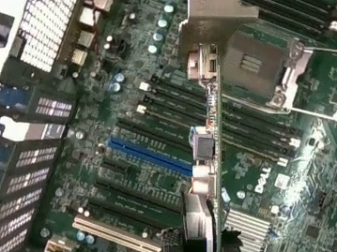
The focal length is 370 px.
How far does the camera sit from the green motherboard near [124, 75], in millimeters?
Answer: 354 mm
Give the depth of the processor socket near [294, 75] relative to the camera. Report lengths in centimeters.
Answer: 34.3 cm
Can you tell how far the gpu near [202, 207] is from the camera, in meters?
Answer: 0.149 m
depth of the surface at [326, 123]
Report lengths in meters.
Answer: 0.351 m
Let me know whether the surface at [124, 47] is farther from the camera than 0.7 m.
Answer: No
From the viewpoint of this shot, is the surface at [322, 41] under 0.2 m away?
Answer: No
